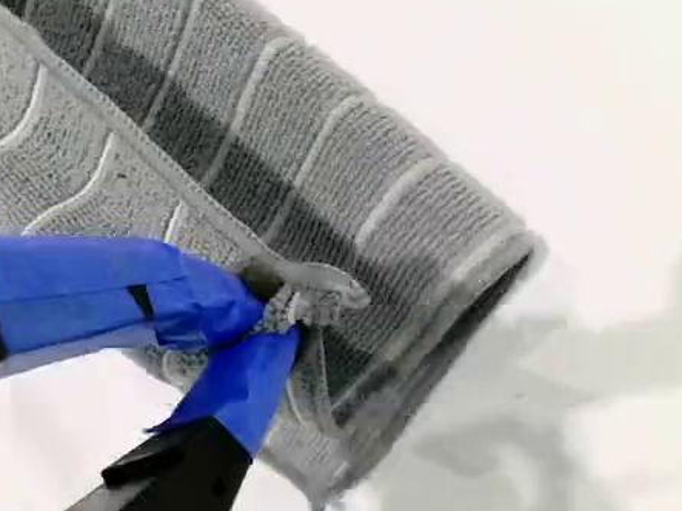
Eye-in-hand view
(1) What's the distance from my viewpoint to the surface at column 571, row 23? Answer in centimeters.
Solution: Roughly 16.0 cm.
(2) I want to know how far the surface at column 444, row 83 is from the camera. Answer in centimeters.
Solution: 17.4 cm, roughly.
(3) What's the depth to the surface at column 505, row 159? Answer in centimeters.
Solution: 17.4 cm.
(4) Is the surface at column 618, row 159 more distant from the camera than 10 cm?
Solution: yes
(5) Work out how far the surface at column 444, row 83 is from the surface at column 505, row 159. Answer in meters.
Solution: roughly 0.024 m
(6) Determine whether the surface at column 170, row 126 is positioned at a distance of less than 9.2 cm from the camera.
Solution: no
